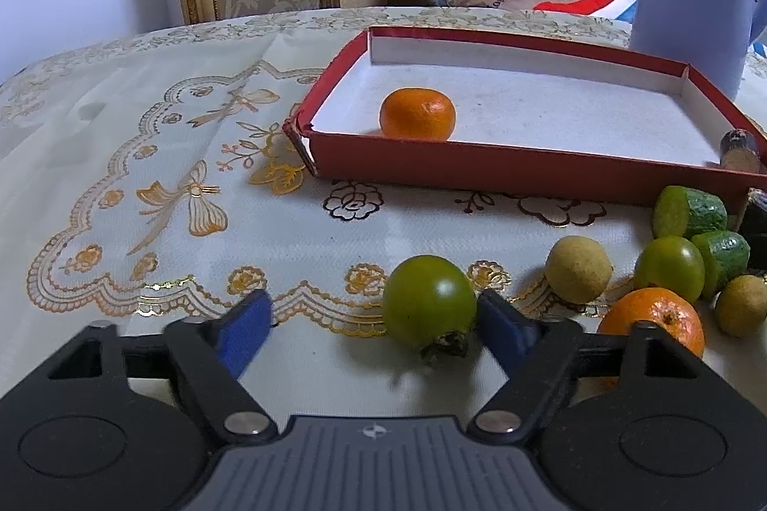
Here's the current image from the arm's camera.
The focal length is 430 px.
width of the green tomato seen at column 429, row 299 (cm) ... 3.0
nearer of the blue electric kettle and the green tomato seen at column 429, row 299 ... green tomato
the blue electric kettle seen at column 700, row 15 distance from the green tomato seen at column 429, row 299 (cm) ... 42.8
